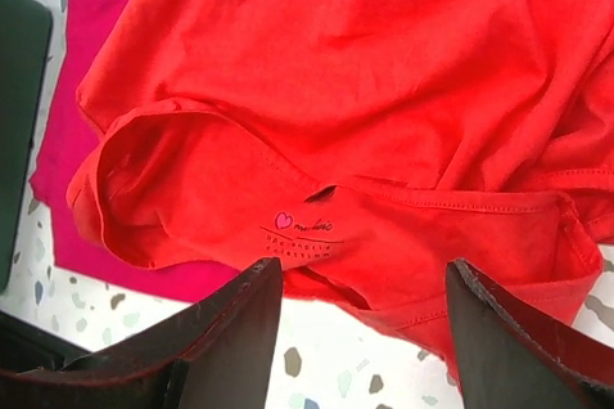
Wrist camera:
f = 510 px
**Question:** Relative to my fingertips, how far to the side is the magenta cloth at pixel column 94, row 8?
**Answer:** 22.4 cm left.

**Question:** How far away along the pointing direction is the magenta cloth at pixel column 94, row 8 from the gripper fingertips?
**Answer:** 31.1 cm.

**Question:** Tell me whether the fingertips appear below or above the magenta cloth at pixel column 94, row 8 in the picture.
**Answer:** Below.

